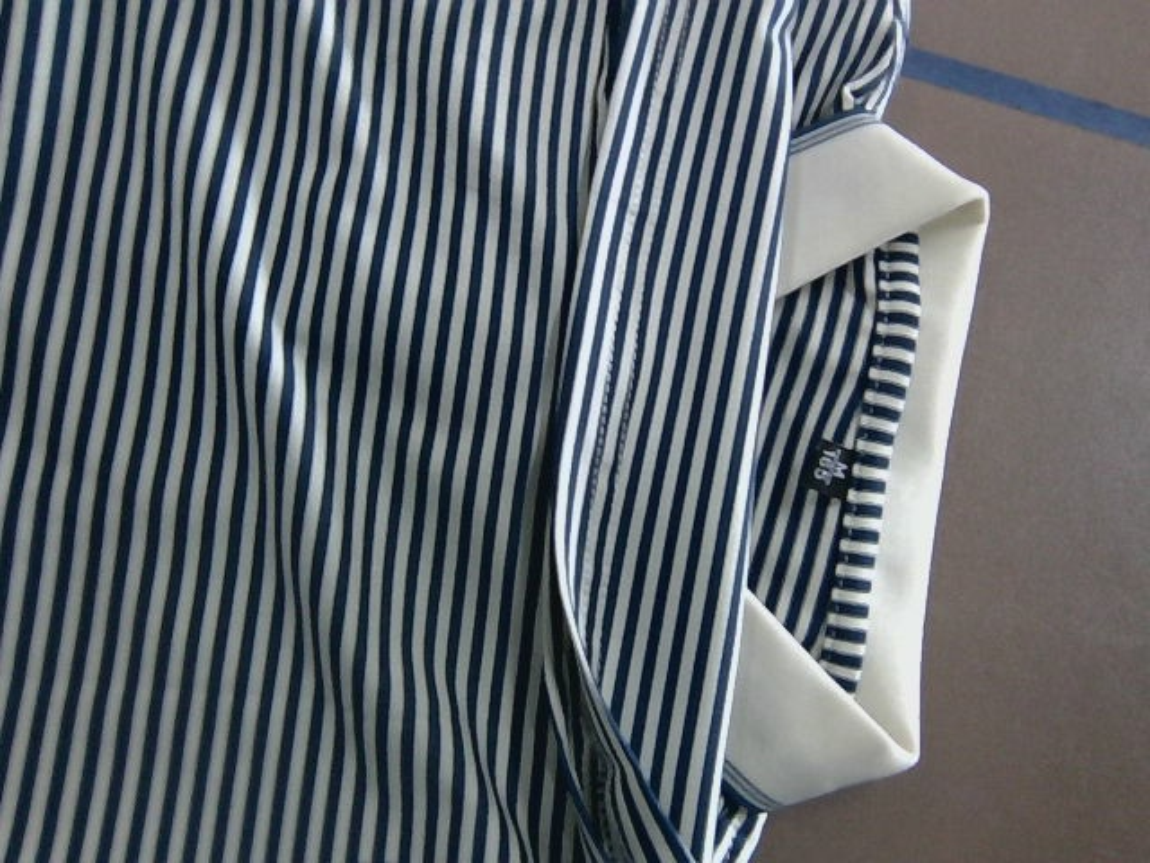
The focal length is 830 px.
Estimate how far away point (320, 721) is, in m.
0.20
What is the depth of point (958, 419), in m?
0.24
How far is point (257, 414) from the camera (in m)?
0.20
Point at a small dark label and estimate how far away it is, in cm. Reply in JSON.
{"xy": [829, 466], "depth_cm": 22.3}
